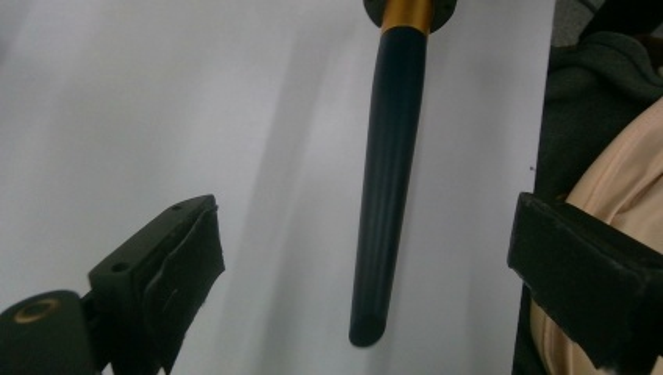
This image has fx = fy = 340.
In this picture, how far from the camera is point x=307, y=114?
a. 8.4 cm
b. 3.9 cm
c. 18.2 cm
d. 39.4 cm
c
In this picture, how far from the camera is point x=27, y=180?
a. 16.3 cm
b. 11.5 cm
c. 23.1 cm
a
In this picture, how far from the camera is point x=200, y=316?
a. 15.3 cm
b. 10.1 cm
a
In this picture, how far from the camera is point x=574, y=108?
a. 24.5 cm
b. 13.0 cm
a
